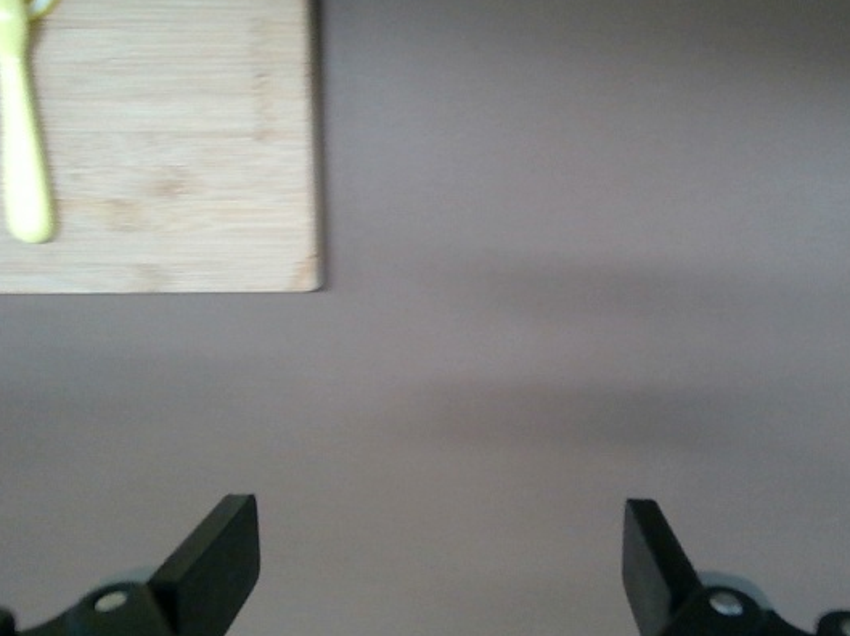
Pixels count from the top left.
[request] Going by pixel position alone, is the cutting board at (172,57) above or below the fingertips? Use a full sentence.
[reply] The cutting board at (172,57) appears above the fingertips in the shot.
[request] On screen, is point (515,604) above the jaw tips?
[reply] No.
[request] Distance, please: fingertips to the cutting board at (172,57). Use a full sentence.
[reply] Measured at the fingertips, my distance to the cutting board is 31.0cm.
